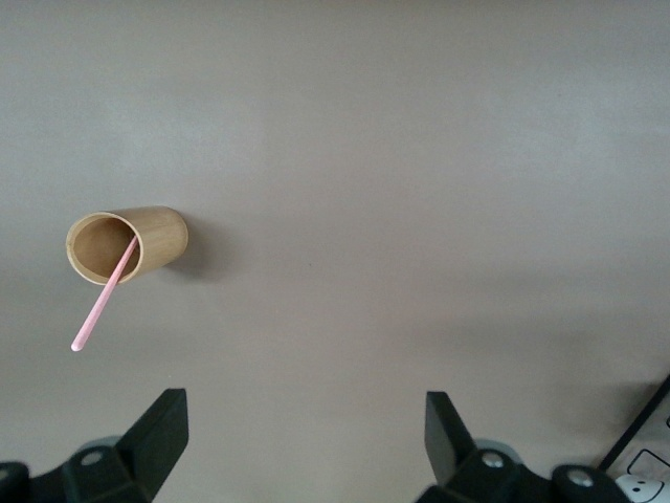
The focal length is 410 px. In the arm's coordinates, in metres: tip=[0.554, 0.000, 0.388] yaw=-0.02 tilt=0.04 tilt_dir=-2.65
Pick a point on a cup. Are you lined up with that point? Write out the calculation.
Cup: at (101, 236)
Spot straight below the gripper: (335, 259)
Gap right in the picture ≈ -0.272 m
Gap up in the picture ≈ 0.041 m
Picture right, in the arm's axes = (cos(yaw), sin(yaw)) = (cos(-0.02), sin(-0.02)) = (1.000, -0.020)
Picture up, in the arm's axes = (-sin(yaw), cos(yaw)) = (0.020, 1.000)
Move = gap right × picture right + gap up × picture up = -0.272 × (1.000, -0.020) + 0.041 × (0.020, 1.000) = (-0.271, 0.046) m
New position = tip + move = (0.554, 0.000) + (-0.271, 0.046) = (0.283, 0.046) m
Length of the move = √((-0.271)² + 0.046²) = 0.275 m
Lined up (within 0.02 m)? 0.275 ≥ 0.02, so no
